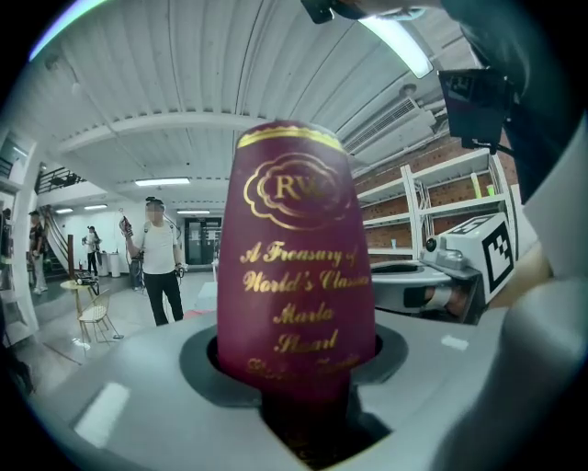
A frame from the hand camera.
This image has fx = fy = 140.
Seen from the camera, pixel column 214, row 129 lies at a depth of 1.6 meters.
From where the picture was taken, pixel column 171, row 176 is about 2.5 meters away.
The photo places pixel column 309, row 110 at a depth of 1.5 meters.
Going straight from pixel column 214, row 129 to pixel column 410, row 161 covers 3.0 meters.
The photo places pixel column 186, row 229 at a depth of 5.0 meters.
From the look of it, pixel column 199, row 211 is 4.4 meters from the camera.
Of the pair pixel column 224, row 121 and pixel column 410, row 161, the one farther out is pixel column 410, row 161.
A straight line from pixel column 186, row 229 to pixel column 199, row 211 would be 1.5 meters long.
